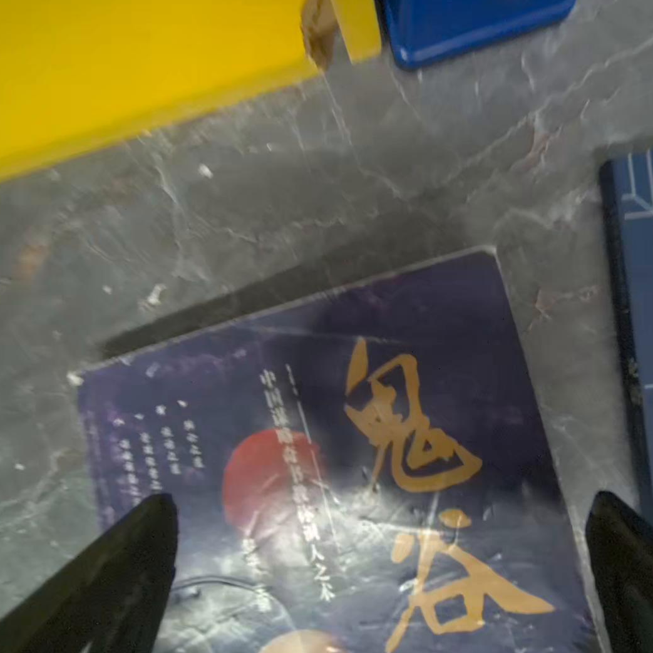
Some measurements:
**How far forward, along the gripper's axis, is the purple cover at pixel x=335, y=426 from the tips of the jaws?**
The purple cover at pixel x=335, y=426: 1.4 in.

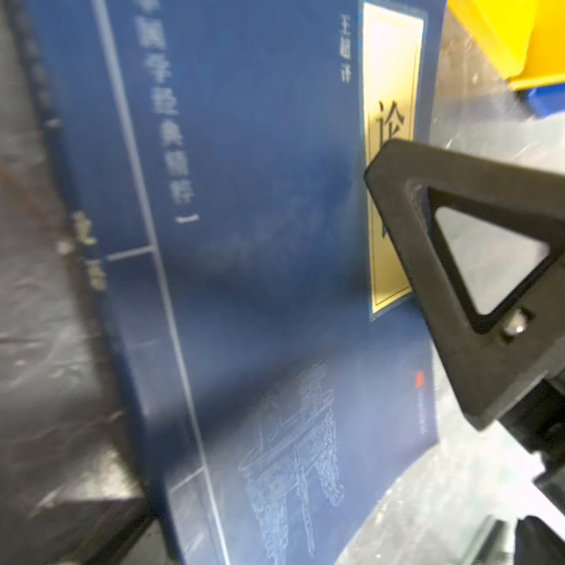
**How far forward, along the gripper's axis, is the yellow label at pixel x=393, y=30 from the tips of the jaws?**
The yellow label at pixel x=393, y=30: 4.0 in.

